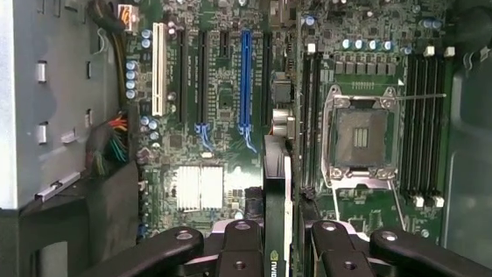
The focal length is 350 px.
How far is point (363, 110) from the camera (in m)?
0.340
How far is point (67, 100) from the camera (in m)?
0.243
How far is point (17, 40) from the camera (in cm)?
18.8
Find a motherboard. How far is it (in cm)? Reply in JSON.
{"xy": [343, 78], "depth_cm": 33.9}
